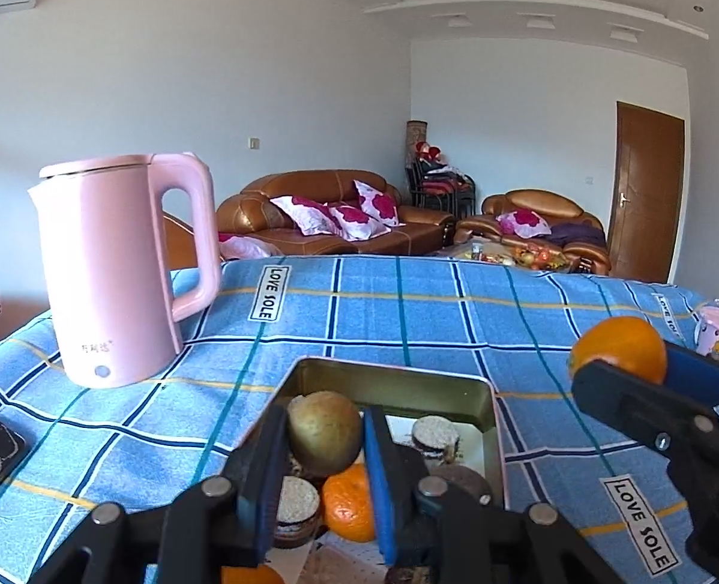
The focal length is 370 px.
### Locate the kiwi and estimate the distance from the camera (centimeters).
x=325, y=432, 10.4 centimeters

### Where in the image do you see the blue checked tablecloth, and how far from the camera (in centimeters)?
x=396, y=305, 42.9 centimeters

